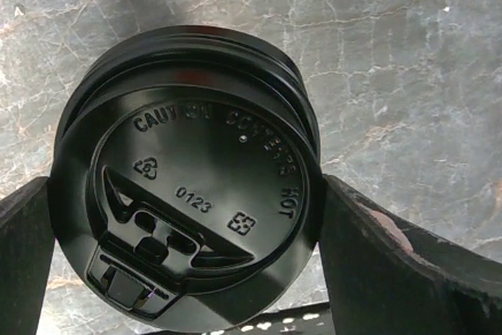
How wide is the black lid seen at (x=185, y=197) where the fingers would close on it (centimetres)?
7.2
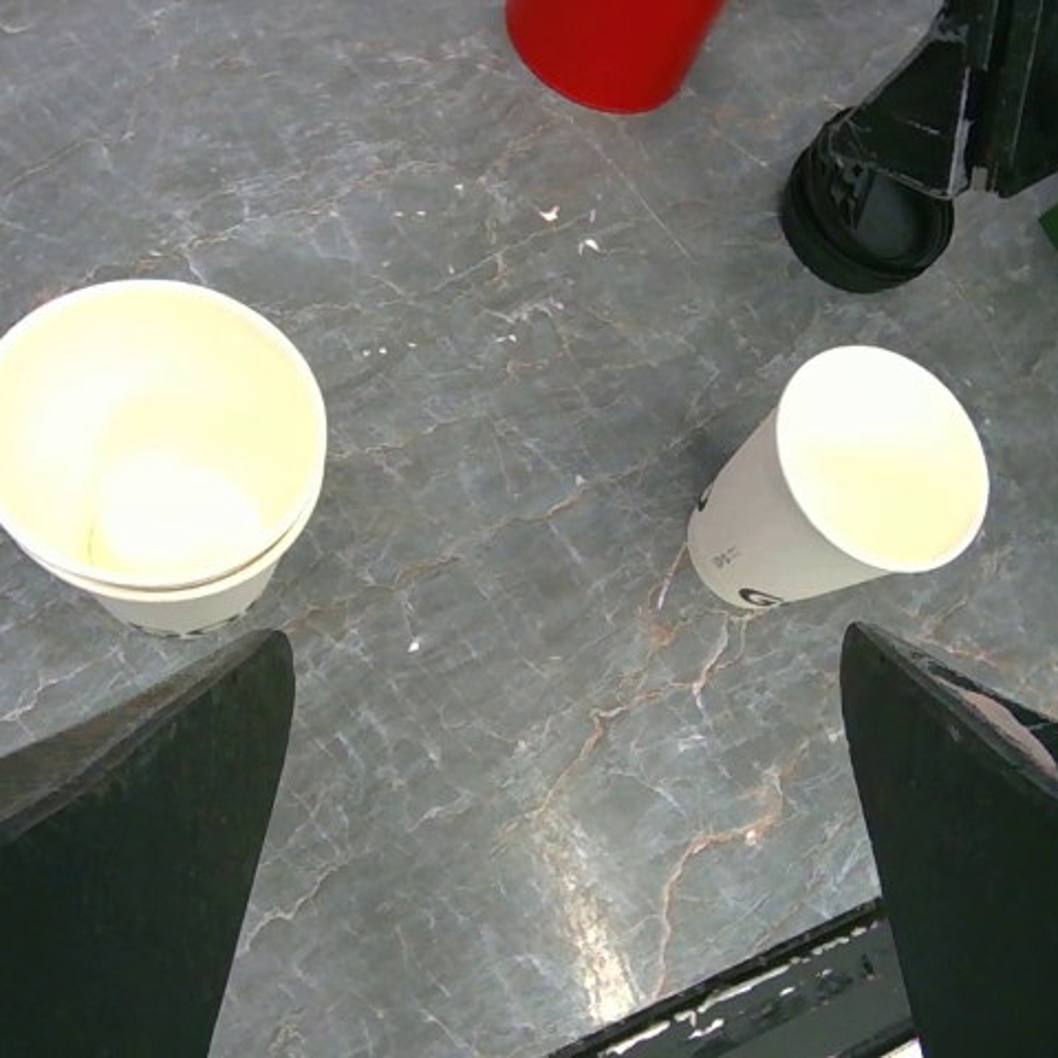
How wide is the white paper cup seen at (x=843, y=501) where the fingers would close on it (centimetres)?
11.0
